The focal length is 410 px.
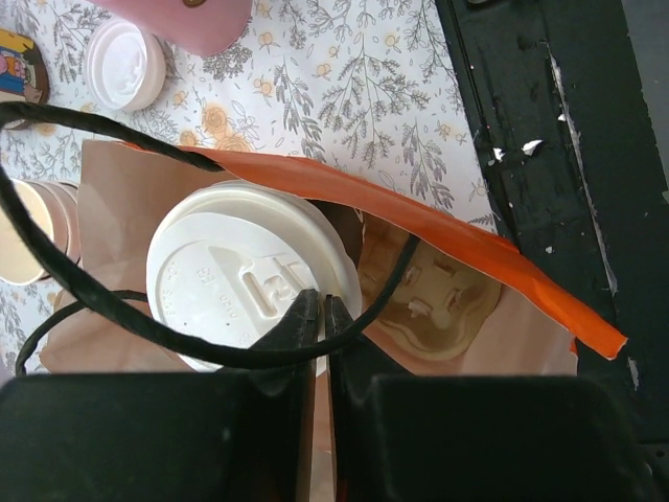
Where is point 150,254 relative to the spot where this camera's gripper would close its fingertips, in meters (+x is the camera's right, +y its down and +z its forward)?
(-0.068, -0.018, 0.011)

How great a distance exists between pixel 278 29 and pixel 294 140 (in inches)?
4.25

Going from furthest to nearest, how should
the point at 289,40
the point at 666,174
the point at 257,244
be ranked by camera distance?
1. the point at 289,40
2. the point at 666,174
3. the point at 257,244

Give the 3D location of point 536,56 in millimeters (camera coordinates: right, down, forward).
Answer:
(177, -166, 341)

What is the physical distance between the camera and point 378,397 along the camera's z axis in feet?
0.10

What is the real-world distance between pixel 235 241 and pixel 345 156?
27.4 cm

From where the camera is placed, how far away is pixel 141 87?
0.42m

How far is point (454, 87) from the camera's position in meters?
0.36

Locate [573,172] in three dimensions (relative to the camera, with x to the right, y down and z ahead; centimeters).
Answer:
(21.1, -7.1, 34.7)

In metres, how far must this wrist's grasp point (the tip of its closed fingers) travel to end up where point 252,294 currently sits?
0.03

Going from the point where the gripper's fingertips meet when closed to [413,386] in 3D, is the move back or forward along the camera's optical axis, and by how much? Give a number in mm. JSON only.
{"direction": "back", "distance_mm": 117}

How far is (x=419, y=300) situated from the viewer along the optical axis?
1.264 feet

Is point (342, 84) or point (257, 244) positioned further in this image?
point (342, 84)

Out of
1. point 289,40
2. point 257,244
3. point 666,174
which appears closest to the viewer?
point 257,244

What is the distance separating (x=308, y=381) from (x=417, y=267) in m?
0.33

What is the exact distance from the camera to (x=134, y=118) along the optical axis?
46.5cm

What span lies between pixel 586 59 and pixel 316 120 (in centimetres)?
23.6

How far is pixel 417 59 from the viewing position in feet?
1.20

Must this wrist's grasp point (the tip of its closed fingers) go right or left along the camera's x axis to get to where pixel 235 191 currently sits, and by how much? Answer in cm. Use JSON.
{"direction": "left", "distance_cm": 3.2}

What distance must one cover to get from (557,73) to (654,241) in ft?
0.53

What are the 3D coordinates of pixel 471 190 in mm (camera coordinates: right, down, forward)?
(132, -58, 371)

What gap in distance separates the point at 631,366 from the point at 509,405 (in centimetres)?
42.1

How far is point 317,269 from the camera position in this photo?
14.4cm

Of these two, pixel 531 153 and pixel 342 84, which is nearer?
pixel 531 153

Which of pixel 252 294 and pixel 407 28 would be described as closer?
pixel 252 294

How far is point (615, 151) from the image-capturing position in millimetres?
333

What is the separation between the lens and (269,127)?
0.42 m
